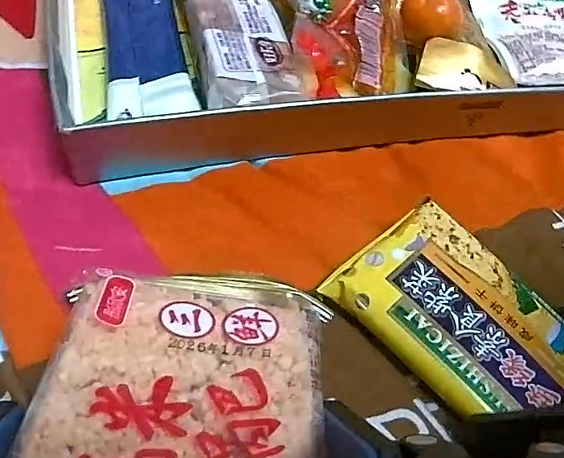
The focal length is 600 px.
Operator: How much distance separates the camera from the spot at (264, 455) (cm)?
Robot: 12.4
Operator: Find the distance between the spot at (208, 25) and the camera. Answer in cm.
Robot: 26.1
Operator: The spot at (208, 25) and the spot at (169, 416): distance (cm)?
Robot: 19.0
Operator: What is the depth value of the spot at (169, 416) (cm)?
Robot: 12.9
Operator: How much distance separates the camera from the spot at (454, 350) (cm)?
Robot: 17.9
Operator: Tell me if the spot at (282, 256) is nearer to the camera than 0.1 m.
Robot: no
